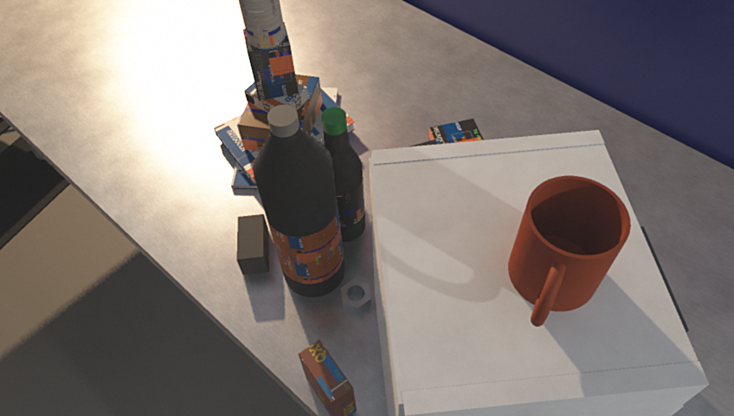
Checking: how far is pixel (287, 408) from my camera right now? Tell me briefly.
I'd estimate 148.6 cm.
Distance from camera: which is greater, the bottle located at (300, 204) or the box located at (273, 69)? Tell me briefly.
That would be the box.
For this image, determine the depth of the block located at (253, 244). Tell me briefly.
It's roughly 82.1 cm from the lens.
